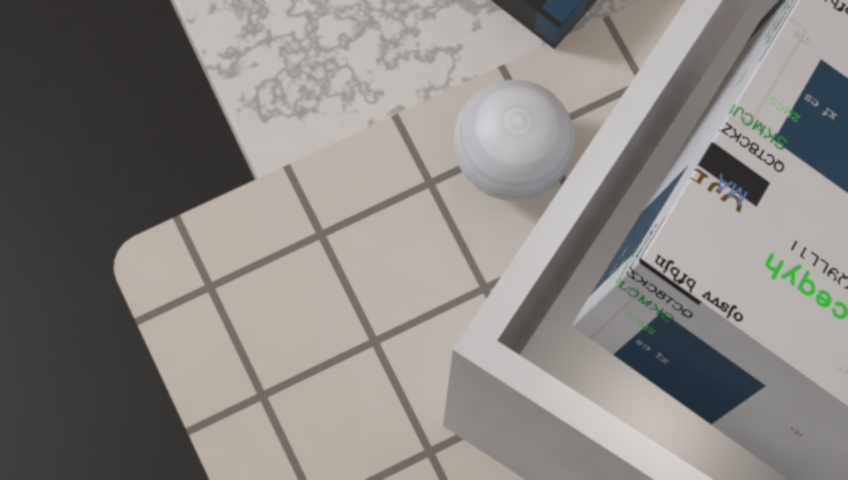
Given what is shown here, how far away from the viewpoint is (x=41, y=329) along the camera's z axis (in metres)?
1.733

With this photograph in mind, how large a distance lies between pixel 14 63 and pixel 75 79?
6.4 centimetres

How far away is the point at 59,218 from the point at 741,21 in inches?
39.88

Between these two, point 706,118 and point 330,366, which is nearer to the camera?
point 706,118

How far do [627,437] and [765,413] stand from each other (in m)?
0.051

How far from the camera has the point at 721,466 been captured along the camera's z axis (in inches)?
32.82

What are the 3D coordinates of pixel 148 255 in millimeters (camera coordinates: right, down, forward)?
(-131, 7, 860)

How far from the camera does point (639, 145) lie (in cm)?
76.5

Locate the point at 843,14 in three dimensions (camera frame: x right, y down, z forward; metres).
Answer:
(0.162, -0.087, 0.698)

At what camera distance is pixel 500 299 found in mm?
682

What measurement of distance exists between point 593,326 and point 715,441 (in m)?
0.190

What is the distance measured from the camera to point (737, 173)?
0.651 metres

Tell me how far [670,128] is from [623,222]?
2.10 inches

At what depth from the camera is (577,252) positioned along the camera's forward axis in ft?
2.623

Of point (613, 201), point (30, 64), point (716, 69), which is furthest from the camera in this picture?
point (30, 64)

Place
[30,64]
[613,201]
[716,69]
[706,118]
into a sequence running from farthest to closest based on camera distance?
[30,64] → [716,69] → [613,201] → [706,118]

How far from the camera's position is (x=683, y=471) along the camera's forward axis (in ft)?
2.182

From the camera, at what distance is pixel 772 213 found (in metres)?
0.649

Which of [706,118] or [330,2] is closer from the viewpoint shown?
[706,118]

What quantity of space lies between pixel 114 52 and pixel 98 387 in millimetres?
340

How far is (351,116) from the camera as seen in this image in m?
0.882

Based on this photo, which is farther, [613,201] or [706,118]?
[613,201]

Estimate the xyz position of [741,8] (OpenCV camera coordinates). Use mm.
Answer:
(150, -109, 853)
